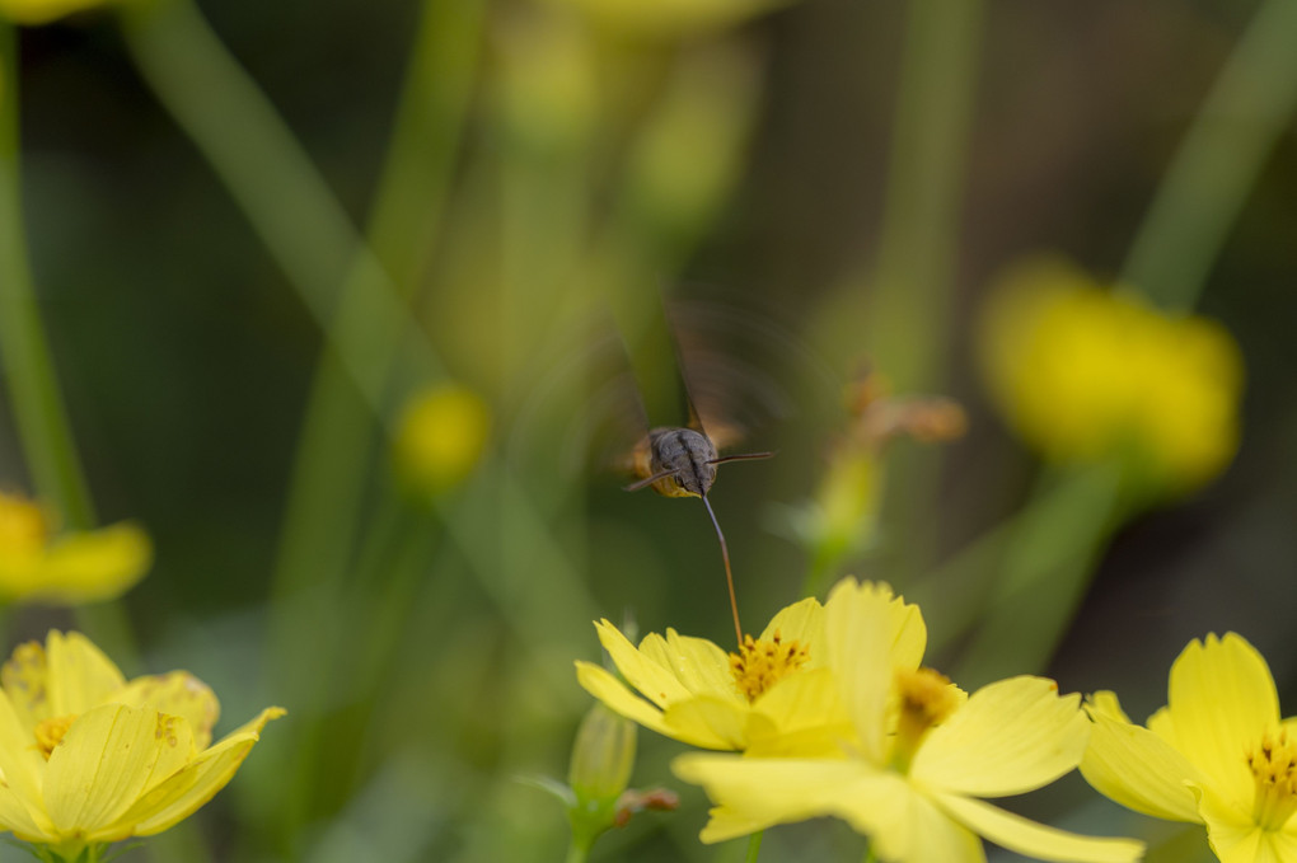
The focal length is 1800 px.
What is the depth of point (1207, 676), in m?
0.25
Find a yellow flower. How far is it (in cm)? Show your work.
Location: (911, 754)
Edges: (677, 758), (1141, 844)
Size in pixels = sqrt((1141 - 677)^2 + (844 - 758)^2) = 472 px
Physical size: about 5.6 cm
Depth = focal length * physical size / size in pixels = 1800 * 5.6 / 472 = 21.4 cm
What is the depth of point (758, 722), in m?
0.22
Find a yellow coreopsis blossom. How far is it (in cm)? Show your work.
Location: (740, 683)
Edges: (590, 693), (917, 660)
Size in pixels = sqrt((917 - 590)^2 + (693 - 660)^2) = 329 px
Physical size: about 4.2 cm
Depth = focal length * physical size / size in pixels = 1800 * 4.2 / 329 = 23.0 cm
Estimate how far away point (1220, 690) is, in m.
0.25
